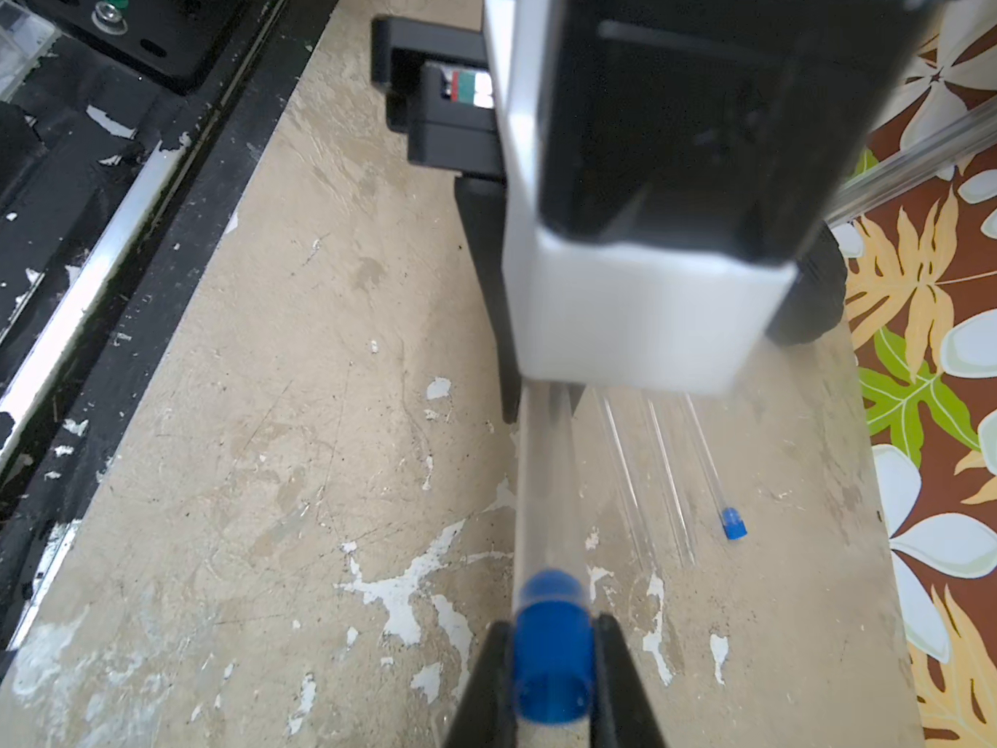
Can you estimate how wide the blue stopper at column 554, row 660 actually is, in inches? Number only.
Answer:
0.5
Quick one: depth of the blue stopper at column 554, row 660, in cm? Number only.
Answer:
7.8
